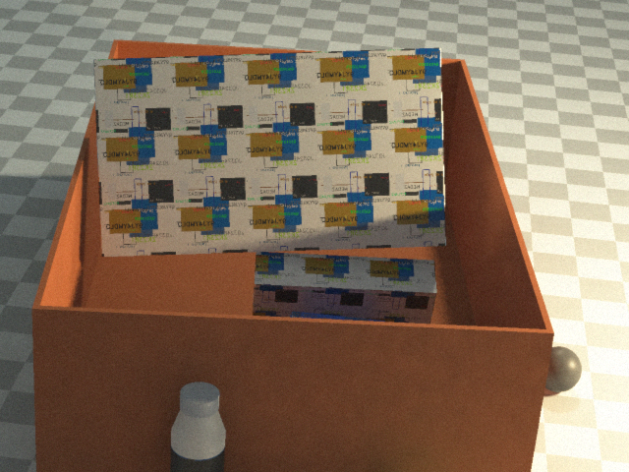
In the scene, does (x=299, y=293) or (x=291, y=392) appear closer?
(x=291, y=392)

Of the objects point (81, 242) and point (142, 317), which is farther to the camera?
point (81, 242)

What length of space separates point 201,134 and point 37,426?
1.075ft

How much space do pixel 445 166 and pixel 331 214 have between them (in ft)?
1.32

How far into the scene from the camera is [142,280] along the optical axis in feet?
4.80

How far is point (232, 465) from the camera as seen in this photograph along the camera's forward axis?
114.7cm

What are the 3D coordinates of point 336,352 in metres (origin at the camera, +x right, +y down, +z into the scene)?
(0.017, 0.090, 1.100)

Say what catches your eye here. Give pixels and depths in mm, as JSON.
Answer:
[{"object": "box", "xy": [344, 286], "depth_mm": 1304}, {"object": "ball", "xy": [563, 370], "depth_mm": 1309}]

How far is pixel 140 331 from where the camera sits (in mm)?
1087

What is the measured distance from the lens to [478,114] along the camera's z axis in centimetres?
148.2

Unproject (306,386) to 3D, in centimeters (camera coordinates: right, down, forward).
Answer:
(-0.7, 11.8, 111.4)

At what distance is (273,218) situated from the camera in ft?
4.31

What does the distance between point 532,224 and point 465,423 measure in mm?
554

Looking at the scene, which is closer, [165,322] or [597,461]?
[165,322]

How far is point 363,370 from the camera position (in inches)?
43.61

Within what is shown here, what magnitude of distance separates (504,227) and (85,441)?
1.404ft

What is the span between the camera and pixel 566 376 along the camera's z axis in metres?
1.31

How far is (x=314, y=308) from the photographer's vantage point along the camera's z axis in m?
1.32
